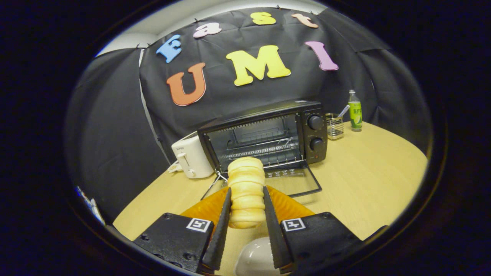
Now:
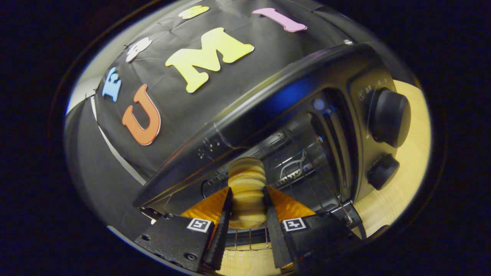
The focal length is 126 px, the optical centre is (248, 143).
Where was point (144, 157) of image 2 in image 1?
[171, 114]
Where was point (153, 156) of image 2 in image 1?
[179, 116]
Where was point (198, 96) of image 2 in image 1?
[240, 90]
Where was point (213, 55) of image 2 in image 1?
[262, 67]
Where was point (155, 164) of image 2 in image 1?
[177, 122]
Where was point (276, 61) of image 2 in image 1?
[300, 88]
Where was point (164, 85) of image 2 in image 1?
[219, 71]
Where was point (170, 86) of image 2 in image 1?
[223, 74]
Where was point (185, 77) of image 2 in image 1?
[237, 73]
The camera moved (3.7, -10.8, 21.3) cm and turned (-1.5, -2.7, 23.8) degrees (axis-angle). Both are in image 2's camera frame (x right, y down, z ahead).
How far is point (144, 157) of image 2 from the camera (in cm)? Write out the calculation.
In image 1: (171, 114)
Lens distortion: too large to triangulate
Depth by eye ~ 50.1 cm
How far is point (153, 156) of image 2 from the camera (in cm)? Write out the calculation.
In image 1: (179, 116)
Lens distortion: too large to triangulate
Depth by eye ~ 49.6 cm
